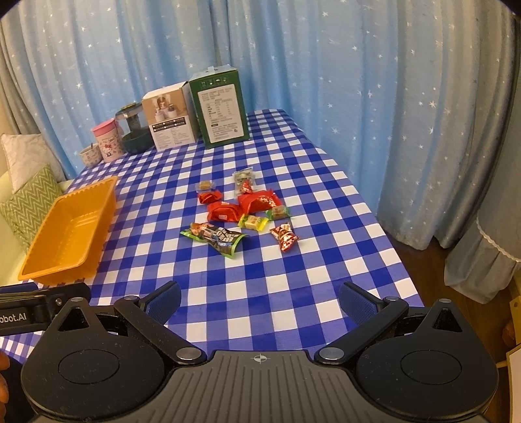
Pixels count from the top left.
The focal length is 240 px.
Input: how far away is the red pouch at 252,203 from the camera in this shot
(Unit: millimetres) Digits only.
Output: 408
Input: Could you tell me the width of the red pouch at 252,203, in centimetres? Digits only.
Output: 3.5
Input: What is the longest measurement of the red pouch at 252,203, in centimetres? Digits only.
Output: 6.7
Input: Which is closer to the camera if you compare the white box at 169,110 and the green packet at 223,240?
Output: green packet
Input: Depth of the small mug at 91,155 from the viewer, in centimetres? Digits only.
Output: 71.3
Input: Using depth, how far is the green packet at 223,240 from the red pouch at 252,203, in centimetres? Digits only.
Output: 8.2
